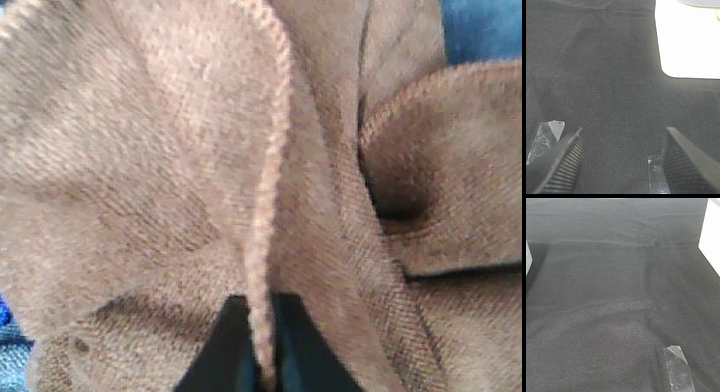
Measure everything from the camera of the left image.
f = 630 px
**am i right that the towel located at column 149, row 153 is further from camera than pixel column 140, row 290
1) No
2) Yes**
1

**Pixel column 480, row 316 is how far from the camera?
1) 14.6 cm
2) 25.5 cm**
1

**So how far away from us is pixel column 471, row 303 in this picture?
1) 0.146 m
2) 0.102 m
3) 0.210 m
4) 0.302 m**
1

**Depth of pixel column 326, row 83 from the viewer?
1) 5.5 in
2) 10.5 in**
1

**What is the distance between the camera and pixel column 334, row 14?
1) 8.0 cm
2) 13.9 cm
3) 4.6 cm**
2

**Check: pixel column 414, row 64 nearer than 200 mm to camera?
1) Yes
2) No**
1

